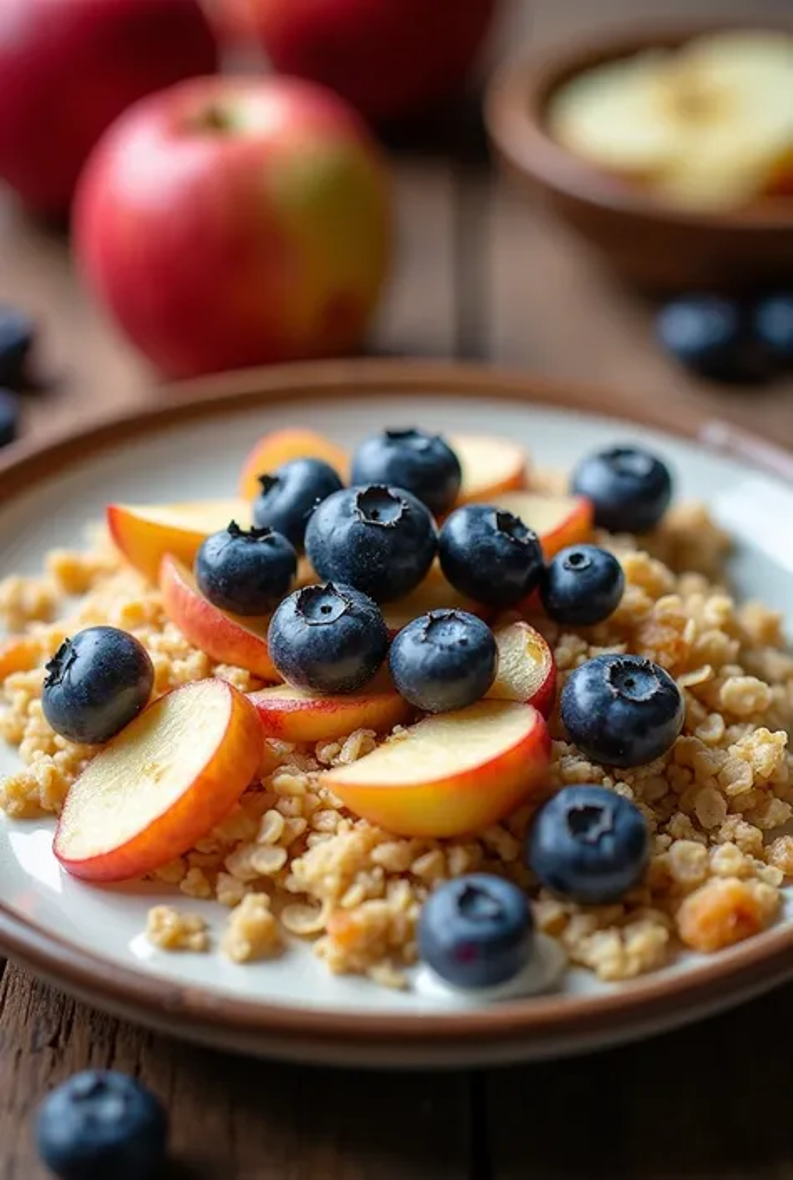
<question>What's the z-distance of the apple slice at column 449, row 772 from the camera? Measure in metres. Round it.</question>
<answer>Around 0.31 m.</answer>
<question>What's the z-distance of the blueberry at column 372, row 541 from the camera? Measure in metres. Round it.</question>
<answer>Around 0.33 m.</answer>
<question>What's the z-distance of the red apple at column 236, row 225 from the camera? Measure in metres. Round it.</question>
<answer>Around 0.46 m.</answer>
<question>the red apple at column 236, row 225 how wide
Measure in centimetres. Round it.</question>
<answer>Looks like 6 cm.</answer>
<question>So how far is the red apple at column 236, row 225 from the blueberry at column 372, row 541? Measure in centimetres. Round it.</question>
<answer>roughly 15 cm</answer>
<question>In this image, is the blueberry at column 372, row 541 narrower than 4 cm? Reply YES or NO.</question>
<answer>YES</answer>
